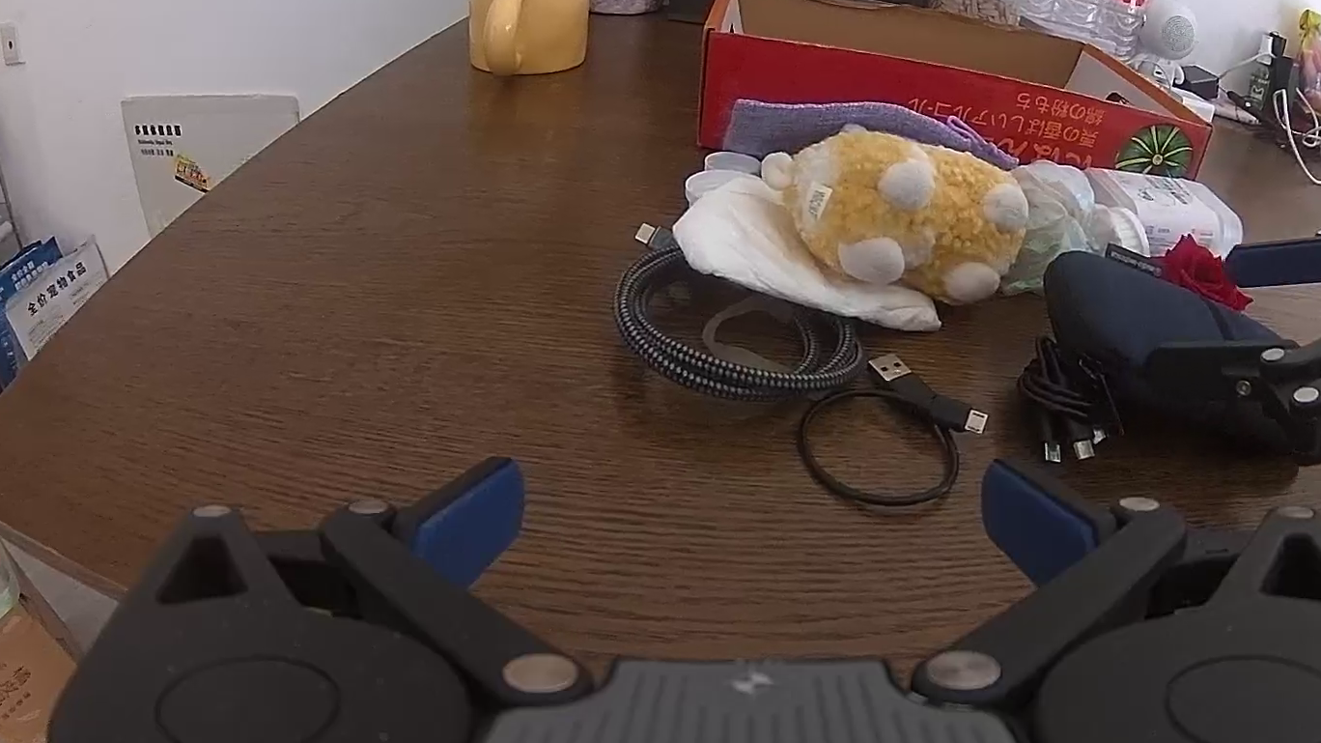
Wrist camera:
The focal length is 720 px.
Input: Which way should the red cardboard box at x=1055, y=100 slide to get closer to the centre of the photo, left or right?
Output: Left.
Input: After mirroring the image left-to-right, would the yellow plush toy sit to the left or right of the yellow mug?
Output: Left.
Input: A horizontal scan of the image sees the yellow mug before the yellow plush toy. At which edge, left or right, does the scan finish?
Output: Right.
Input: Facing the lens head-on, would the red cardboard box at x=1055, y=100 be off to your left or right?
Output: Left.
